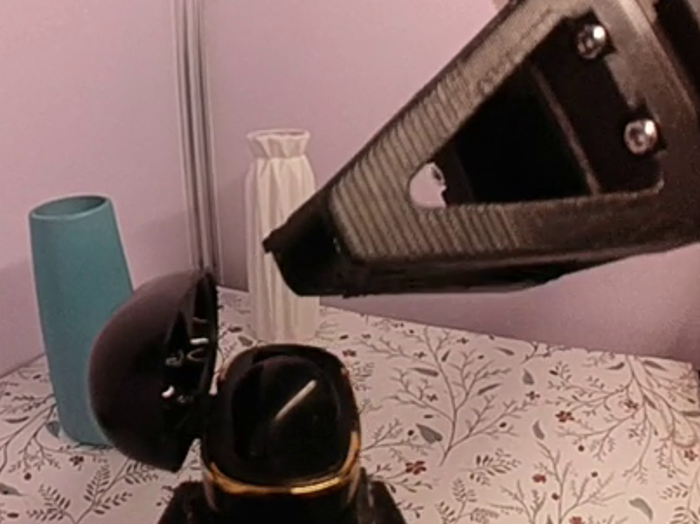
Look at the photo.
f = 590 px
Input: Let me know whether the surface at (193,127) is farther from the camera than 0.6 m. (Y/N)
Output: Y
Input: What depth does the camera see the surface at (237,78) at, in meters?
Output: Looks like 0.788 m.
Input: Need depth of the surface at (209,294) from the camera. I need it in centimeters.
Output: Roughly 9.3 cm.
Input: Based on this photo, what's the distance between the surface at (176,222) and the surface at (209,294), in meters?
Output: approx 0.783 m
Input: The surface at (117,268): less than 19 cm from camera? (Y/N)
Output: N
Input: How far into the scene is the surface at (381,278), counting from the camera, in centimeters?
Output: The depth is 10.0 cm.
